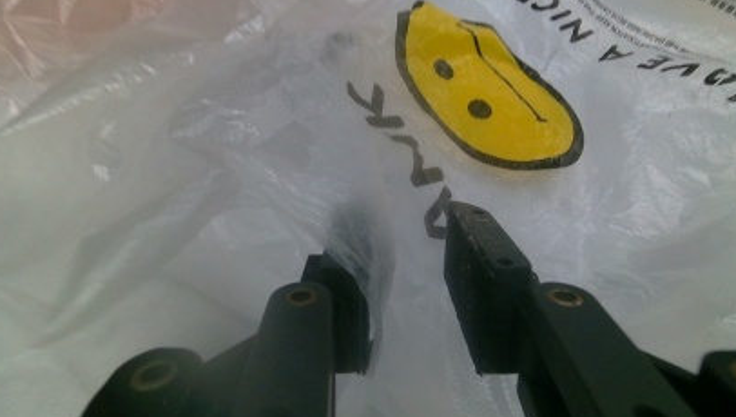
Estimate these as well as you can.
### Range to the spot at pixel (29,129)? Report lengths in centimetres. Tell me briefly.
17.7 centimetres, roughly.

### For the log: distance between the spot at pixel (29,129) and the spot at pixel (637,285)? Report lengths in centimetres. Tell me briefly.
Close to 27.3 centimetres.

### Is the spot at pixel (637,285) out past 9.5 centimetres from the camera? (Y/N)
Y.

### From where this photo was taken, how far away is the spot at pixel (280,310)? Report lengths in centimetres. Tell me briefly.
6.8 centimetres or so.

